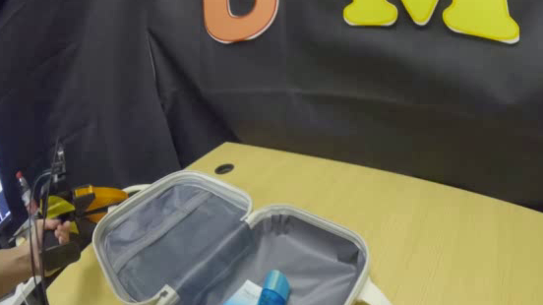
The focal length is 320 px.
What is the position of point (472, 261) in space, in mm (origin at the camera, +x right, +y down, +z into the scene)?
(325, 181, 420)

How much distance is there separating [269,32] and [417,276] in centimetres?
59.7

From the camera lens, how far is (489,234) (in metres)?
0.466

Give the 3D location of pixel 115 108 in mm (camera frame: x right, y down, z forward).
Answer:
(-411, -157, 791)

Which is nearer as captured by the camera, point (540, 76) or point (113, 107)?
point (540, 76)

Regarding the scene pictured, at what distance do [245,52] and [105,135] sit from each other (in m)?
0.458

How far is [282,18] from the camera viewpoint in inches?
24.73

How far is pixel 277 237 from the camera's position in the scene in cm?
46.0

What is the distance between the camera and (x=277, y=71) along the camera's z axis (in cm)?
68.9

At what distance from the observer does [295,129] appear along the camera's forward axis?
0.742 meters

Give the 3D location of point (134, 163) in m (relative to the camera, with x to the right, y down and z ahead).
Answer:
(-0.384, 0.014, 0.858)

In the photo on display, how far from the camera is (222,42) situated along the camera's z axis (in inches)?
26.71

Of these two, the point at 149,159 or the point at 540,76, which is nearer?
the point at 540,76

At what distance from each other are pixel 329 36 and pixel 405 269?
0.521 metres

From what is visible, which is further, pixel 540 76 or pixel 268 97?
pixel 268 97

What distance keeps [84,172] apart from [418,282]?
0.953m

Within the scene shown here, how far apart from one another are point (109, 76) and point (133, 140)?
0.697ft

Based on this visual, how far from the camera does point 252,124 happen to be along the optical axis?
75.6cm

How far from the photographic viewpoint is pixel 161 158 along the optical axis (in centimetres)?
84.4

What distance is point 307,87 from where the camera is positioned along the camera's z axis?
2.276 feet

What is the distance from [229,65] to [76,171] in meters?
0.608
